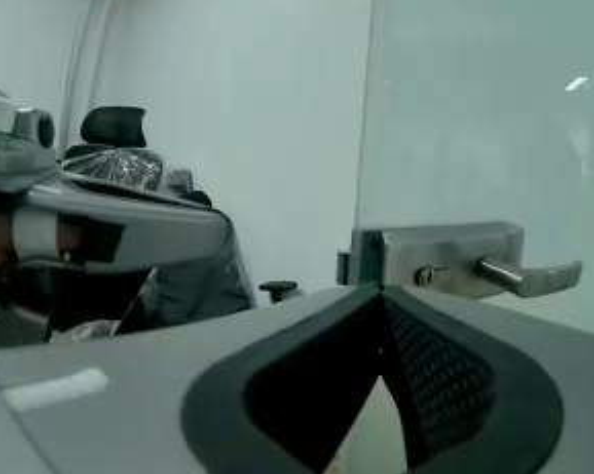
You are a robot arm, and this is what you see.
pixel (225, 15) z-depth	54 inches.
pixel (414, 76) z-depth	8 inches.
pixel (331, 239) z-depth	48 inches.
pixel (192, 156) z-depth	63 inches.
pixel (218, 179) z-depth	59 inches.
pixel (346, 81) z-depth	42 inches.
